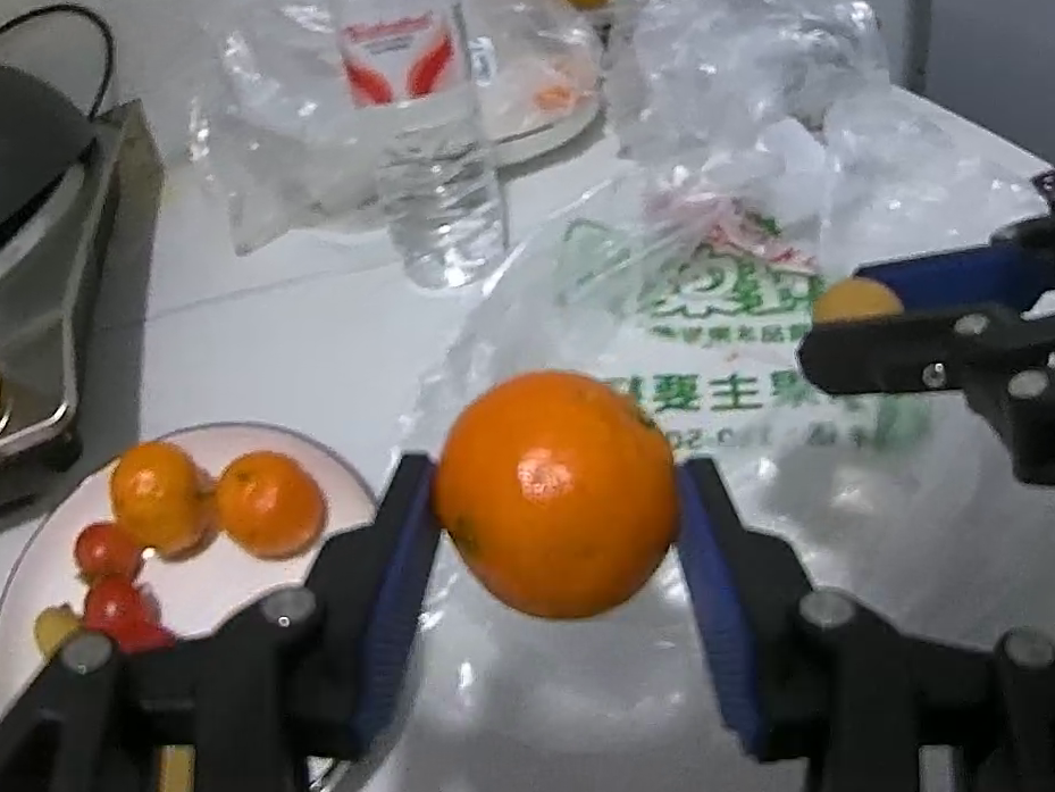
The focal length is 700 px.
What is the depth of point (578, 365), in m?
0.312
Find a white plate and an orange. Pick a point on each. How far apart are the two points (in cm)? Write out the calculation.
White plate: at (200, 591), depth: about 22.9 cm
Orange: at (553, 493), depth: about 10.1 cm
Difference across the image: about 16.0 cm
Depth difference = 22.9 - 10.1 = 12.8 cm
Distance = sqrt(difference across the image^2 + depth difference^2) = sqrt(16.0^2 + 12.8^2) = 20.5 cm
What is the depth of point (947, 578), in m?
0.204
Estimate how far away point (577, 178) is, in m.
0.461
